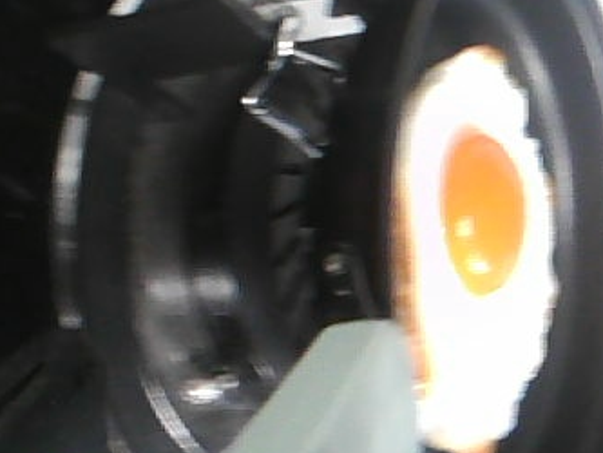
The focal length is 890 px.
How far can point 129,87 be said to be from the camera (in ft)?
0.672

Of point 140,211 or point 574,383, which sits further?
point 574,383

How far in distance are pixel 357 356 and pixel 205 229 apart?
0.110 meters

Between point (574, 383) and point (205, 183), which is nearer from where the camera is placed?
point (205, 183)

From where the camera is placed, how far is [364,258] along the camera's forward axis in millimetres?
168

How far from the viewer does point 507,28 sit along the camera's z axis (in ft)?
0.831

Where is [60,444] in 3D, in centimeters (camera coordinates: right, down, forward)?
(-2.4, 2.2, 9.4)

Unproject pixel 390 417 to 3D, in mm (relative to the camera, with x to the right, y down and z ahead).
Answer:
(12, 25, 117)

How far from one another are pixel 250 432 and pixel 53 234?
11.5 centimetres

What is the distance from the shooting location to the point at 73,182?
7.99 inches

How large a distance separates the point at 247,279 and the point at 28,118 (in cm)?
6.1

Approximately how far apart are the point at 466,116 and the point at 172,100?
76mm

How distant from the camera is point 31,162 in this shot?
0.681 ft

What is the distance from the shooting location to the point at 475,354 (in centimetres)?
23.3

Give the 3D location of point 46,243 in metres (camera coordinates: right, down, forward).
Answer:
(-0.057, 0.004, 0.207)

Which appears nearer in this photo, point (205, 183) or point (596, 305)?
point (205, 183)

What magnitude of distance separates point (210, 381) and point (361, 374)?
0.124 m

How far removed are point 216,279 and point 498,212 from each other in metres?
0.082

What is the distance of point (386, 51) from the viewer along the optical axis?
0.580ft

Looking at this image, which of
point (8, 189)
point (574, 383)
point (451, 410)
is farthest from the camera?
point (574, 383)

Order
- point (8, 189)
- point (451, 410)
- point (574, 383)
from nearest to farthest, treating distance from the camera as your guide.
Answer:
point (8, 189) → point (451, 410) → point (574, 383)

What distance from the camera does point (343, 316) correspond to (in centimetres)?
17.0

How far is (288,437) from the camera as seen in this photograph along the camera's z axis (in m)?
0.099
